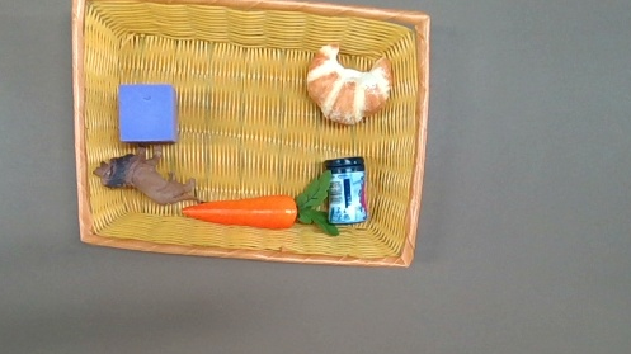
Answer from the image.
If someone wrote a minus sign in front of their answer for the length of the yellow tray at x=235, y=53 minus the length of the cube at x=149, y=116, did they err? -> yes
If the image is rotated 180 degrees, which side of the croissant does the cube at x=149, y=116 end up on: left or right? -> right
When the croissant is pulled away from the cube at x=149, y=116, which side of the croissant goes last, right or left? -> left
